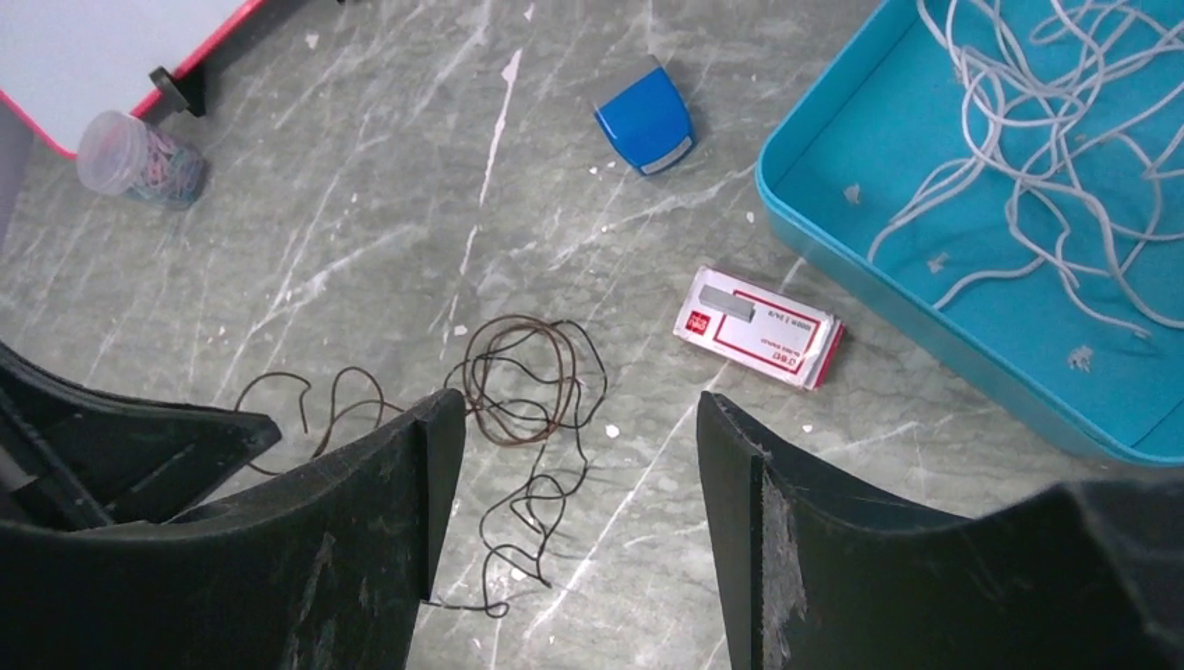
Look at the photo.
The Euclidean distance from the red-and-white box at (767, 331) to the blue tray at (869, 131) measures 4 inches.
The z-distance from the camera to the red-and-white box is 11 inches.
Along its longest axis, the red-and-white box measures 3 inches.
